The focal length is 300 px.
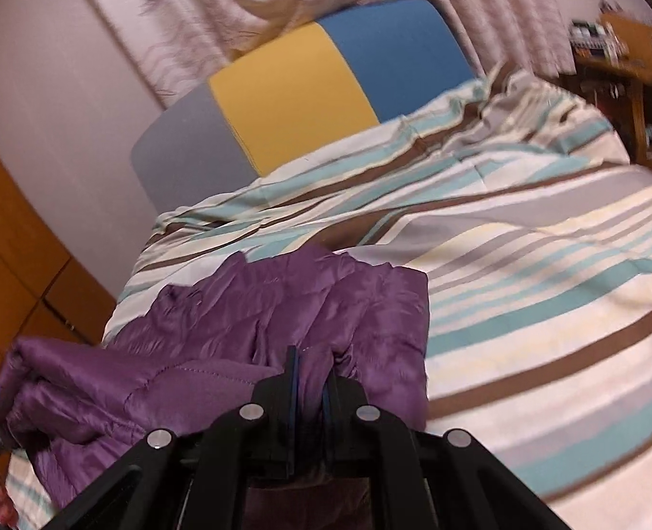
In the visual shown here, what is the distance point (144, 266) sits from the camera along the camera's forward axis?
28.18 inches

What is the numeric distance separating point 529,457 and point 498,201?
0.829ft

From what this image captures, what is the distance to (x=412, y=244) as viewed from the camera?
29.0cm

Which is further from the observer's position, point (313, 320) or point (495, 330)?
point (313, 320)

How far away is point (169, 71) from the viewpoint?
0.80m

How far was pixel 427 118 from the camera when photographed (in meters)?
0.71

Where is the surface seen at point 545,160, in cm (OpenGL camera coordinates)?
(36.1, 17.6, -36.4)

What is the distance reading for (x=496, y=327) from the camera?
20.6cm

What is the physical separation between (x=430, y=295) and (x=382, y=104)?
0.70 meters

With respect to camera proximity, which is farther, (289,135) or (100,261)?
(100,261)

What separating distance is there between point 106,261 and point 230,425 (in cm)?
180.1

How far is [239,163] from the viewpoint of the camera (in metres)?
0.82

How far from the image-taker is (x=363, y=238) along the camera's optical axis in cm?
33.9

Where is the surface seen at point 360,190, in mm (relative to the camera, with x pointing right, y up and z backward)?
(71, 153, -593)

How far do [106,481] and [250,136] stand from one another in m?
0.88

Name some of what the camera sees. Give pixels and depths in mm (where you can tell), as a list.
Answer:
- cluttered wooden desk [632, 68]
- jacket [286, 299]: 289 mm

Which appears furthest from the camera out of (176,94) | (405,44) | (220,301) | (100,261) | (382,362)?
(100,261)

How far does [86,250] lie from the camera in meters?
1.30
